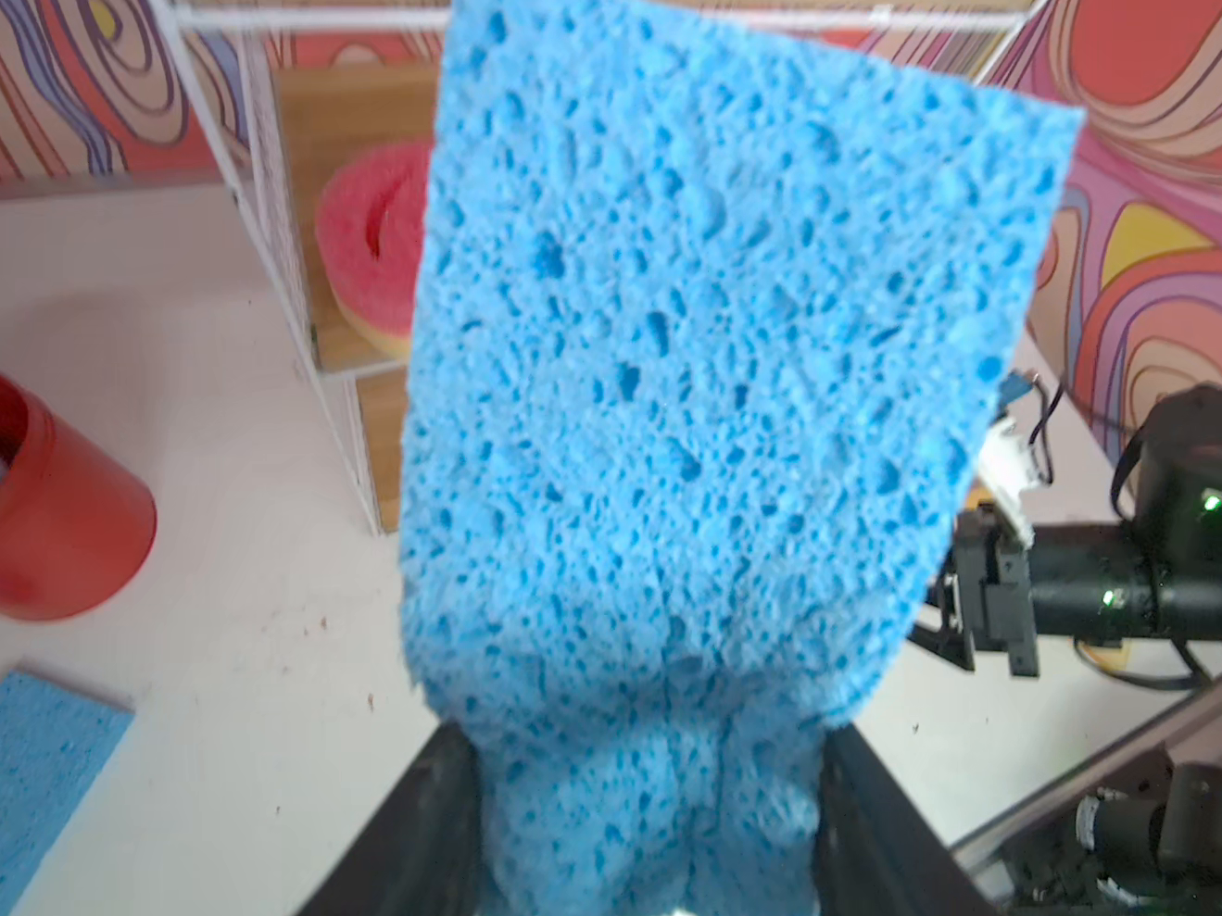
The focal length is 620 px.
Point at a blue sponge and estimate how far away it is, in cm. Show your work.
Location: (710, 362)
Opposite edges: (403, 441), (954, 519)
Size in the image = sqrt((954 - 403)^2 + (519 - 441)^2) = 556 px
Physical size: about 6.7 cm
Distance from the camera = focal length * physical size / size in the image = 620 * 6.7 / 556 = 7.5 cm
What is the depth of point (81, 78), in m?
0.524
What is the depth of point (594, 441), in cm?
7.6
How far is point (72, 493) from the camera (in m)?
0.362
